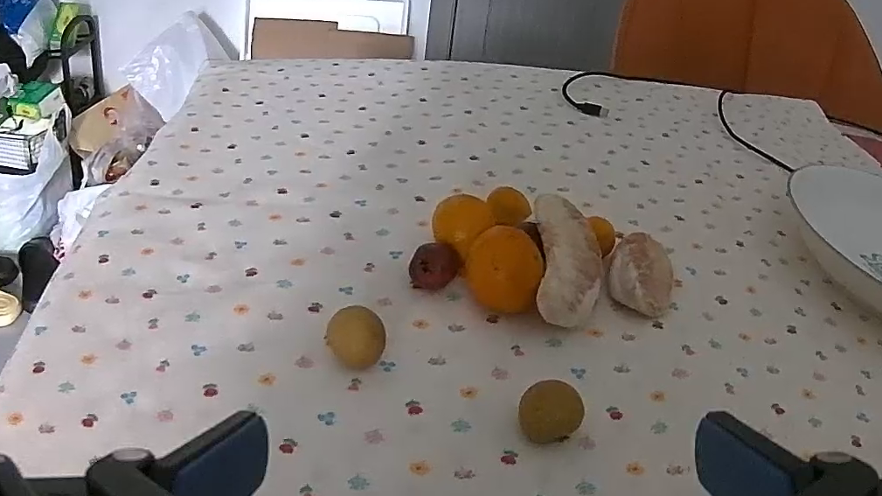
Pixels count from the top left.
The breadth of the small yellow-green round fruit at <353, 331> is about 3 centimeters.
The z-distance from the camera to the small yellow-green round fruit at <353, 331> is 28 centimeters.
